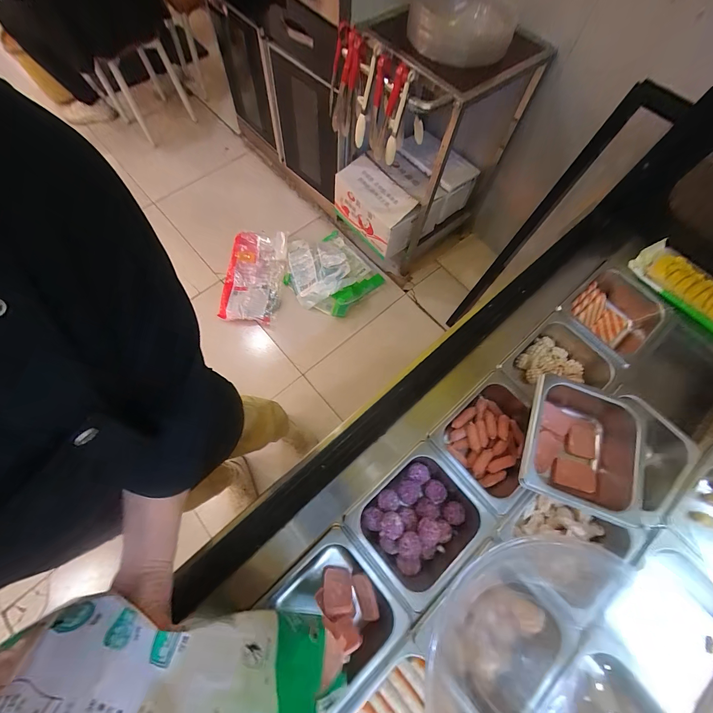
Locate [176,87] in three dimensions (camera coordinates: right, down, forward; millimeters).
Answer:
(-1031, -1537, 1846)

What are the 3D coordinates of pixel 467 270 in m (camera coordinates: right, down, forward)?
(0.589, -0.456, 1.721)

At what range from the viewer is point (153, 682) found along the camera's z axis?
0.278 meters

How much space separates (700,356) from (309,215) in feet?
5.242

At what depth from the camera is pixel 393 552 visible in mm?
474

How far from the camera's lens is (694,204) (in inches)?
27.56

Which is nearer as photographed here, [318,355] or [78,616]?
[78,616]

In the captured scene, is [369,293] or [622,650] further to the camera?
[369,293]

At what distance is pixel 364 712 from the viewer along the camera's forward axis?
1.351 ft

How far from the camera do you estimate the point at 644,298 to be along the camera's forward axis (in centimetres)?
62.9

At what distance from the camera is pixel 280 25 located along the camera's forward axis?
1.200 m

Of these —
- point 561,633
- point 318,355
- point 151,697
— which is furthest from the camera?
point 318,355

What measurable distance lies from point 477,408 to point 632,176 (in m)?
0.486

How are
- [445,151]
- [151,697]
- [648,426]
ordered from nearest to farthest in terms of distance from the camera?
[151,697] → [648,426] → [445,151]

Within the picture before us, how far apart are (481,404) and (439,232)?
1.116 meters

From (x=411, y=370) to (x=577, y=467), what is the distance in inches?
11.52

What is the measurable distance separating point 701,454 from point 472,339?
402 mm

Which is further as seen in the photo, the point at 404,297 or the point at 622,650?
the point at 404,297

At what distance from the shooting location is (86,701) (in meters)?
0.256

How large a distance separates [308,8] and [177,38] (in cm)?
147.5

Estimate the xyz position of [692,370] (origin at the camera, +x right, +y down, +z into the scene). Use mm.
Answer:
(636, 27, 612)

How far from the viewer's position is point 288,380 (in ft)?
4.329

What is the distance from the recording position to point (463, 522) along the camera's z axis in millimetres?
502
